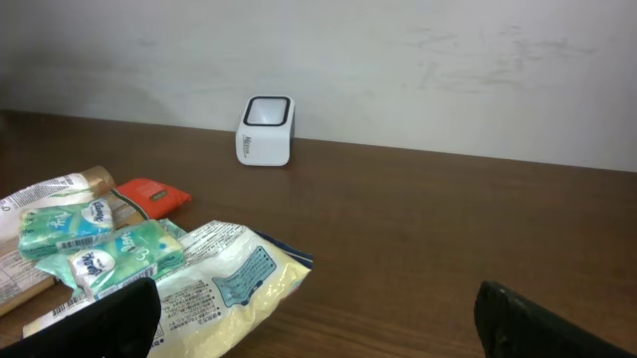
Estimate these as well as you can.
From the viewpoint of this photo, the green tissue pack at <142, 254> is 0.27 meters away.
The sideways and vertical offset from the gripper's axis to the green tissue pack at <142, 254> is 0.14 meters left and 0.10 meters down.
